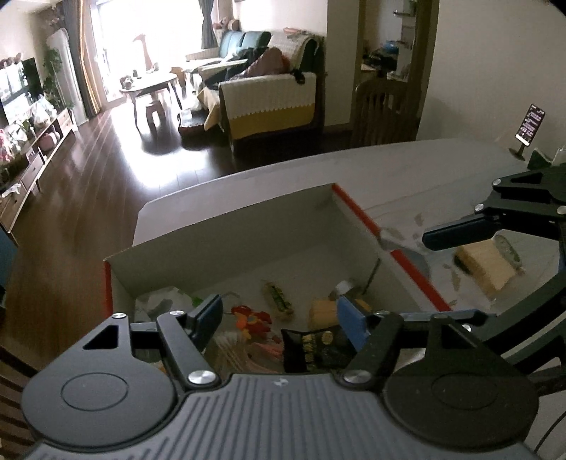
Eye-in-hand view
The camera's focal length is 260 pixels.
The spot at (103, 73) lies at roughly 2.97 m from the camera.
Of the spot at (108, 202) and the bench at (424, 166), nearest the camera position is the bench at (424, 166).
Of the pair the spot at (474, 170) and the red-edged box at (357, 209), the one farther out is the spot at (474, 170).
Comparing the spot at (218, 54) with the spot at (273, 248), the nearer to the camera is the spot at (273, 248).
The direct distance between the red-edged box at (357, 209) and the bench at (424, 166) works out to 0.39 m.
